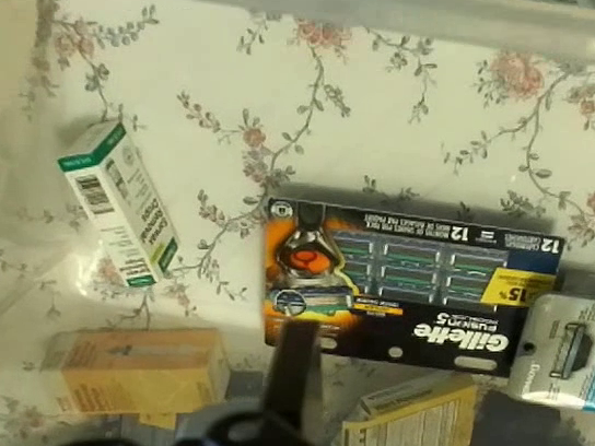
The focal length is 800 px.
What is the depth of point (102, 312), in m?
0.603
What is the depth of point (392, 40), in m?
0.479
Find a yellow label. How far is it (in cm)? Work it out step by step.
Pixel: (518, 285)
Edges: (488, 285), (547, 291)
Size in pixels = √((547 − 488)² + (291 − 285)²) = 59 px
Actual size ≈ 4.0 cm
Distance = focal length × actual size / size in pixels = 800 × 4.0 / 59 = 54.2 cm
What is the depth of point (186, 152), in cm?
53.0
